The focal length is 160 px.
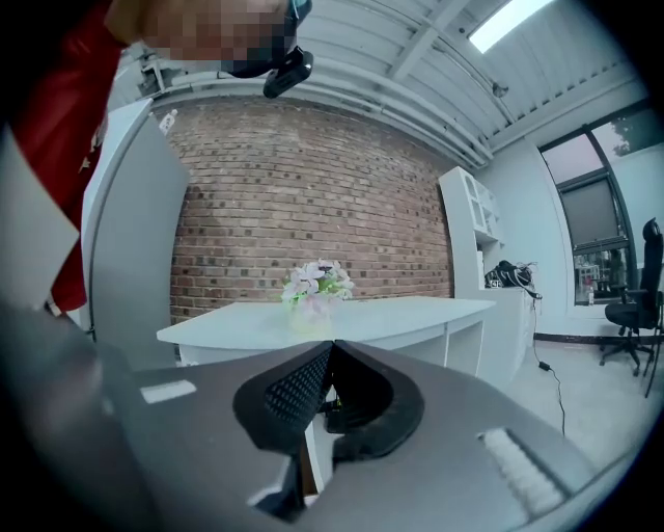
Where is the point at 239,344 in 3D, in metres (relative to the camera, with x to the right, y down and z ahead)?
(-0.184, 0.158, 0.259)

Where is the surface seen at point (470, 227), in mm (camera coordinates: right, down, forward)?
(1150, -307, 1046)

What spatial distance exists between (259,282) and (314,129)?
123.7cm

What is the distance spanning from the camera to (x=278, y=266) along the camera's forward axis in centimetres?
85.6

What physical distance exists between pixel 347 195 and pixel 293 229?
0.45m

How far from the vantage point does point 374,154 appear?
1.17 meters

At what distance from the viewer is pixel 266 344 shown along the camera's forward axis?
27.4 centimetres

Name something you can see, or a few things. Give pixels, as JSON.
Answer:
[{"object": "desk", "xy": [342, 312]}]

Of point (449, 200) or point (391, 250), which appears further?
point (449, 200)

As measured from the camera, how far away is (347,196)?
3.398ft

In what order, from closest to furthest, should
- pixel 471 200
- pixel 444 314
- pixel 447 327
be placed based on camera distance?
1. pixel 447 327
2. pixel 444 314
3. pixel 471 200

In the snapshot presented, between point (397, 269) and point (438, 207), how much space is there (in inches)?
34.06

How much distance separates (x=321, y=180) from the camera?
99.4 centimetres

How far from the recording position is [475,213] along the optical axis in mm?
1074

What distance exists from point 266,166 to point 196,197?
0.49 metres

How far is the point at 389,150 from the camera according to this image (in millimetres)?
1240

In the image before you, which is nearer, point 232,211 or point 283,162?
point 232,211

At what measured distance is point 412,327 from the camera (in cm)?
37.4
